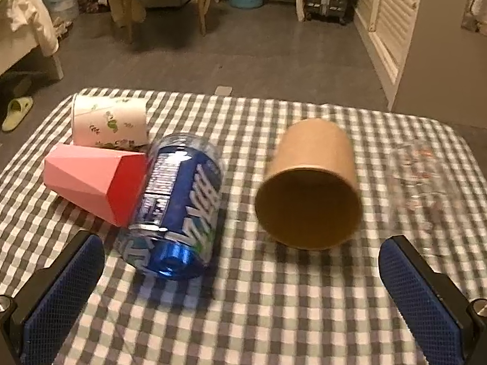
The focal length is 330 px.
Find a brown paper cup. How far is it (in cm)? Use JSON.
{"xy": [309, 184], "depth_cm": 30.8}
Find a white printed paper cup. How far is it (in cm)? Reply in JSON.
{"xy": [109, 123], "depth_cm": 32.5}
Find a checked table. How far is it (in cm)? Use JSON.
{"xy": [270, 358], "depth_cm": 19.5}
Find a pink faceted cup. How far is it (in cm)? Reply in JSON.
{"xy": [93, 179], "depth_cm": 25.3}
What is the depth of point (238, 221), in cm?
29.5
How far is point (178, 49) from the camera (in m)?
1.835
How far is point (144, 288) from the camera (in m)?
0.235
